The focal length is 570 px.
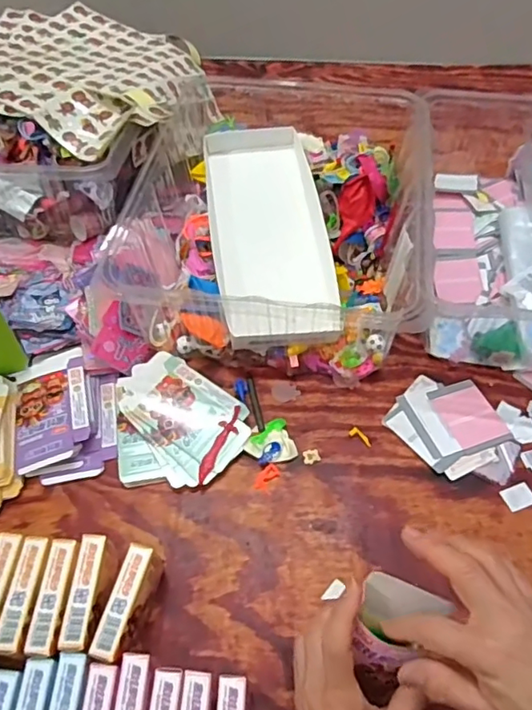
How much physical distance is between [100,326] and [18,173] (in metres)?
0.256

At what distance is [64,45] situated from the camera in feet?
3.066

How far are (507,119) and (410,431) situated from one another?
70.1 cm

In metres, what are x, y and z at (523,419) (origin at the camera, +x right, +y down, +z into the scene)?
(0.294, 0.074, 0.649)

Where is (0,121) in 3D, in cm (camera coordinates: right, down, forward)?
(-38.5, -33.8, 82.4)

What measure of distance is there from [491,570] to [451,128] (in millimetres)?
825

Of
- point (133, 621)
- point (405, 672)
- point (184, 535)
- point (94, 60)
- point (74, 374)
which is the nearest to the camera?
point (405, 672)

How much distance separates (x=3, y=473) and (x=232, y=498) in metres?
0.243

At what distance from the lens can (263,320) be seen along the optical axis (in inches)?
24.68

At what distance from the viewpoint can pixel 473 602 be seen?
1.206 feet

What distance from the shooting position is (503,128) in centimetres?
102.6

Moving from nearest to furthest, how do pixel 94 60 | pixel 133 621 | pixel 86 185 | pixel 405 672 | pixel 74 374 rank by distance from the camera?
pixel 405 672, pixel 133 621, pixel 74 374, pixel 86 185, pixel 94 60

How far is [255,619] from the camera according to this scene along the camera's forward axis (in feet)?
1.731

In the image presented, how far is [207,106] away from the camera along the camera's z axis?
93.7 cm

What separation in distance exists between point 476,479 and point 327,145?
519 millimetres

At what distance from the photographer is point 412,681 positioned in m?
0.357

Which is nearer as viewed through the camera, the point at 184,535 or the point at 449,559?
the point at 449,559

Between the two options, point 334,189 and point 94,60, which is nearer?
point 334,189

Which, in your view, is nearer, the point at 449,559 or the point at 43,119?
the point at 449,559

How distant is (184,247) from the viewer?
2.511ft

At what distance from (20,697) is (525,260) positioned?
72.8 centimetres

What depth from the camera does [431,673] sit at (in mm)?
358

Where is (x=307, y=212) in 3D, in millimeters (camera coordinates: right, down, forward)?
(56, -194, 776)
